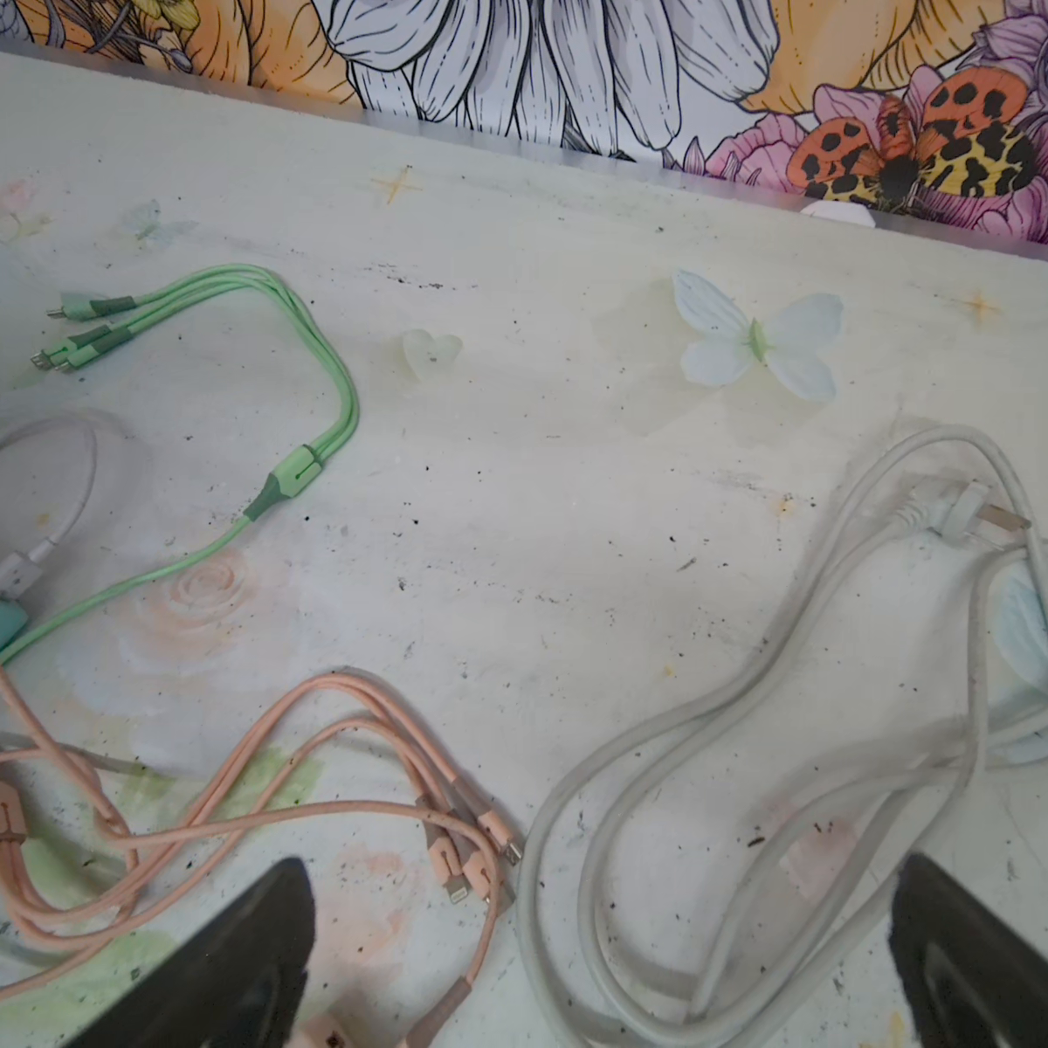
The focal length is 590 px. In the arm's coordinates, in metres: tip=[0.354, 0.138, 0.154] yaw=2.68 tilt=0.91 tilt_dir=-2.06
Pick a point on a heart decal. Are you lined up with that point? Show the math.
Heart decal: pixel (431, 352)
Spot straight below the gripper: (584, 870)
Gap right in the image ≈ -0.086 m
Gap up in the image ≈ 0.242 m
Image right, in the arm's axes = (cos(yaw), sin(yaw)) = (cos(2.68), sin(2.68)) = (-0.895, 0.445)
Image up, in the arm's axes = (-sin(yaw), cos(yaw)) = (-0.445, -0.895)
Move = gap right · image right + gap up · image up = -0.086 · (-0.895, 0.445) + 0.242 · (-0.445, -0.895) = (-0.031, -0.255) m
New position = tip + move = (0.354, 0.138) + (-0.031, -0.255) = (0.323, -0.117) m
Distance to move = √((-0.031)² + (-0.255)²) = 0.257 m
Lined up (within 0.02 m)? 0.257 ≥ 0.02, so no
